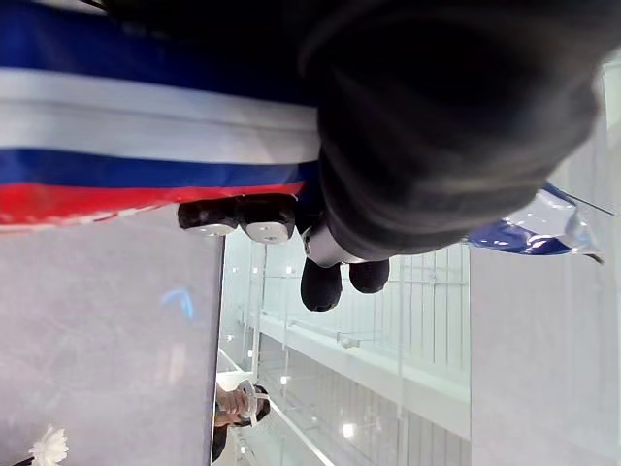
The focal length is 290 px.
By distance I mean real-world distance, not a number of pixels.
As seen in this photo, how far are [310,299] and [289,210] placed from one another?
4.1 centimetres

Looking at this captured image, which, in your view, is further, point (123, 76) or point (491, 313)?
point (491, 313)

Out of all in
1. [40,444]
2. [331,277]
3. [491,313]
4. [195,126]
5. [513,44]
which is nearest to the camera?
[513,44]

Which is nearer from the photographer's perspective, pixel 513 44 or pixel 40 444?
pixel 513 44

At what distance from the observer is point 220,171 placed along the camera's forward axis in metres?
0.079

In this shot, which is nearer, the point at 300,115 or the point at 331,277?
the point at 300,115

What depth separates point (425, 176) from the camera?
0.201 feet

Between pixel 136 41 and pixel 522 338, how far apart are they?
3.713 ft

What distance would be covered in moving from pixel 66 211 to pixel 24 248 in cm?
34.1

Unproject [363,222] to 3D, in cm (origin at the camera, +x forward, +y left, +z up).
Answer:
(7.9, -1.2, 0.6)

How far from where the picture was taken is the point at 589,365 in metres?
0.867

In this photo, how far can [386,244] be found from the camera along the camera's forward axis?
0.275 ft

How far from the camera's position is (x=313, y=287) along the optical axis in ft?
0.398

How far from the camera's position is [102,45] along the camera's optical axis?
0.059 metres

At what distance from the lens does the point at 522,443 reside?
0.896 m

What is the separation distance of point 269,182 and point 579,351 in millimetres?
1169

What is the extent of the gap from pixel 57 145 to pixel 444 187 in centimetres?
8.2

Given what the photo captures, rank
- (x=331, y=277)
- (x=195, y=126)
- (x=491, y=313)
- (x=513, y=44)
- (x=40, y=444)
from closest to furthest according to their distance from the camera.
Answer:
(x=513, y=44)
(x=195, y=126)
(x=331, y=277)
(x=40, y=444)
(x=491, y=313)

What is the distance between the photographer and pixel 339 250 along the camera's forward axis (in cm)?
10.8

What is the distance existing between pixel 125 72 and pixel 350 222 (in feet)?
0.200

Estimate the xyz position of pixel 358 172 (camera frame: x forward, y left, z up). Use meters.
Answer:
(0.068, -0.009, 0.017)

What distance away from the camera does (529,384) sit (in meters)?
0.901

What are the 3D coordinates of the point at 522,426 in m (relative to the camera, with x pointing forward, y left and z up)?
(0.899, -0.621, -0.549)
